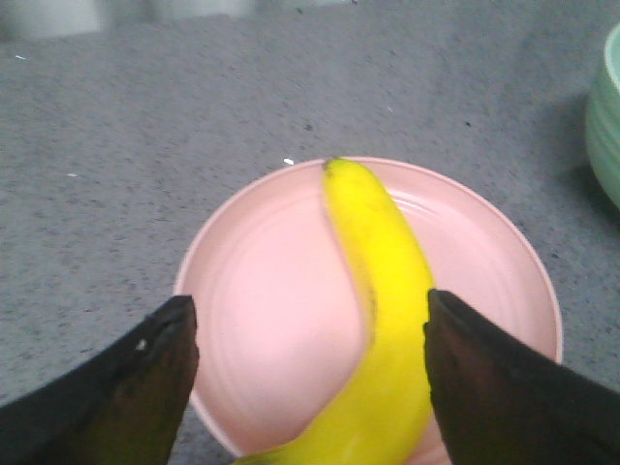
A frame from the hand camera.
In this image, is the bowl near (263, 271) less than 27 centimetres from the tips of the fingers? Answer yes or no.
=> Yes.
How far away from the viewer does the banana near (373, 423) sit?
=> Approximately 19.1 centimetres.
In the gripper's frame of reference, is the banana near (373, 423) up or down from the jaws' axis, and how much?
=> Down 7.4 centimetres.
From the wrist camera view, is the banana near (373, 423) on the gripper's left side? Answer yes or no.
=> No.
